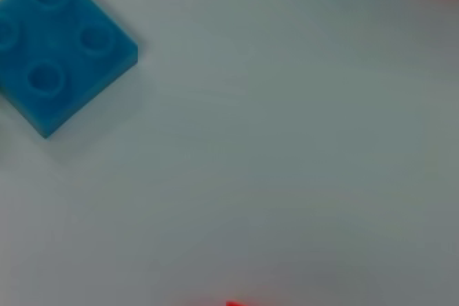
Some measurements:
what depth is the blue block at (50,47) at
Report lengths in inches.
8.0 in
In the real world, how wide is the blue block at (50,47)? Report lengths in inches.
1.2 in
